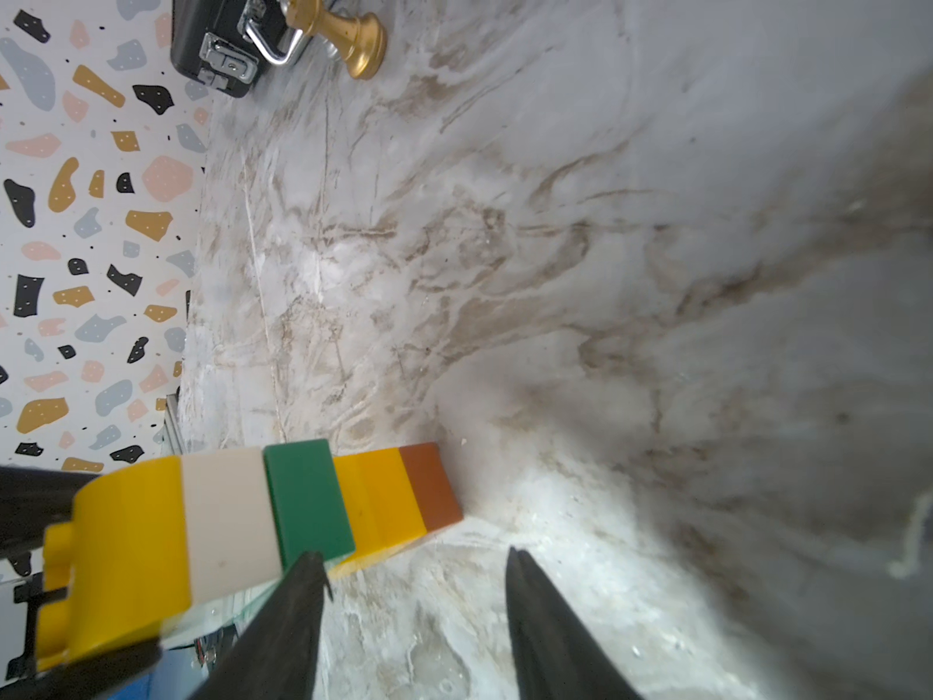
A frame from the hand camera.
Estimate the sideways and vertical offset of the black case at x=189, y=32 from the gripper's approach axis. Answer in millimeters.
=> 179 mm to the left, 156 mm up.
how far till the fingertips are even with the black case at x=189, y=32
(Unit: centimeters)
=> 30.8 cm.
